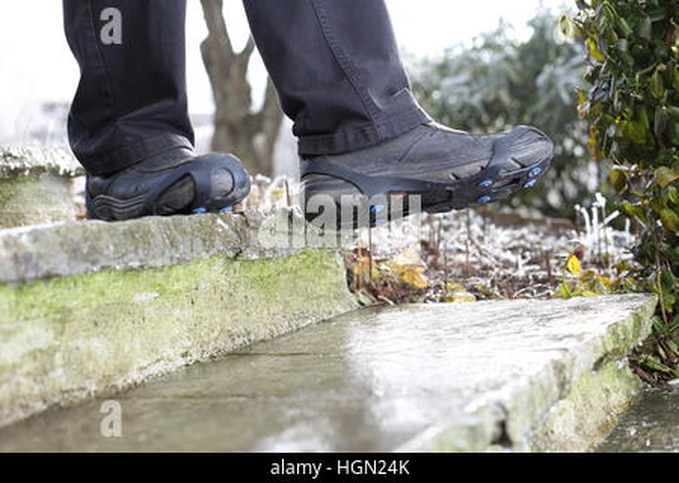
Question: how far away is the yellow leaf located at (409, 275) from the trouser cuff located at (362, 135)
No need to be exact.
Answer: 45 centimetres

